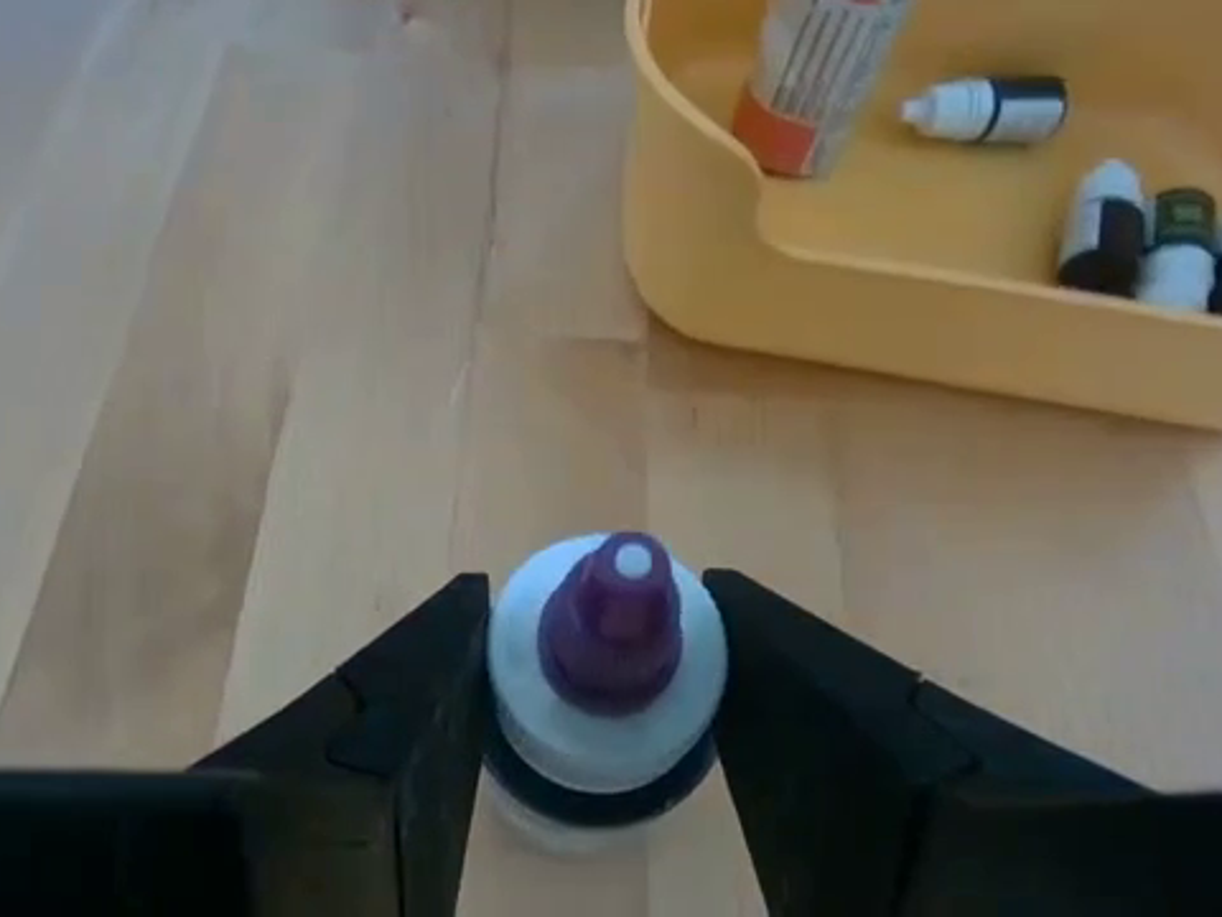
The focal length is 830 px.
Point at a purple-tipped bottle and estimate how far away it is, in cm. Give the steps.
Location: (609, 620)
Edge pixels: (611, 536), (611, 714)
Apparent size = 714 - 536 = 178 px
True size: about 1.9 cm
Distance from the camera = focal length * true size / apparent size = 830 * 1.9 / 178 = 8.9 cm
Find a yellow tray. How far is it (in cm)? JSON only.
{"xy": [877, 268], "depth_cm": 17.6}
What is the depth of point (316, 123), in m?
0.252
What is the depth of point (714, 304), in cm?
20.4
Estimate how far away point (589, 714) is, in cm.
8.8
